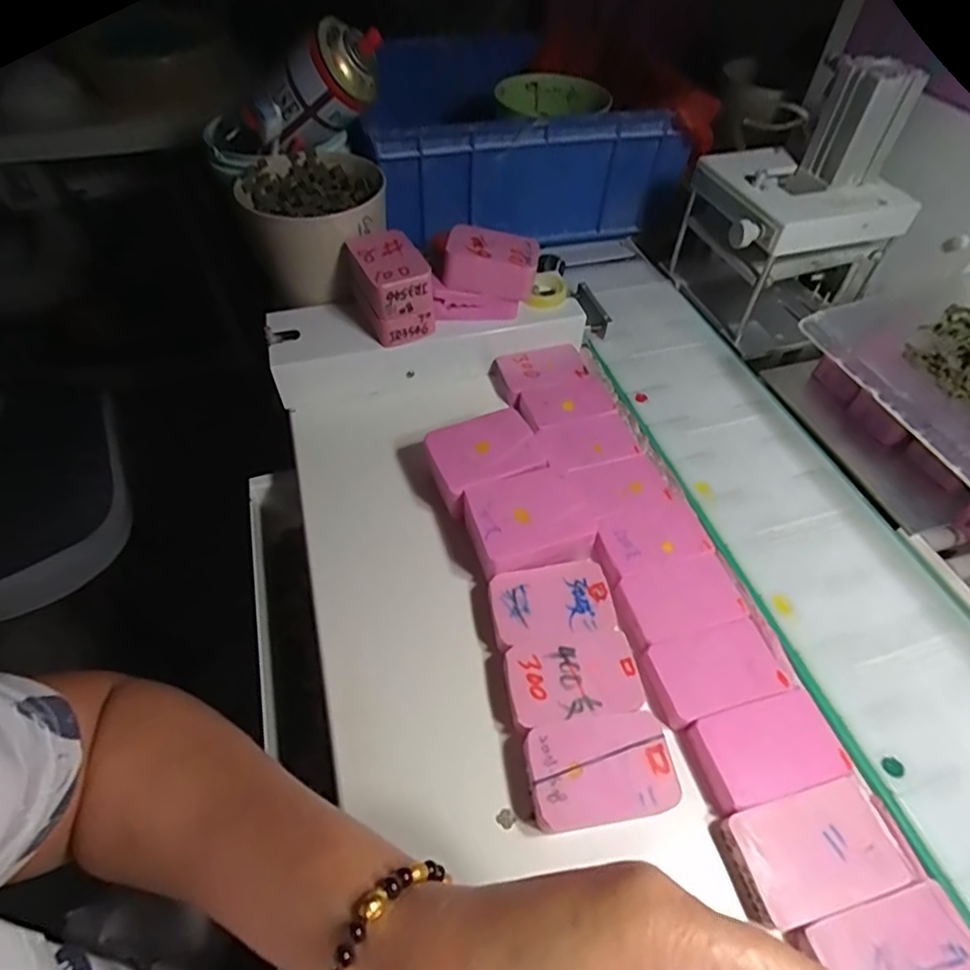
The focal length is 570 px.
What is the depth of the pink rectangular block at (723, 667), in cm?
32.0
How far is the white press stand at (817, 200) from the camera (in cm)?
47.8
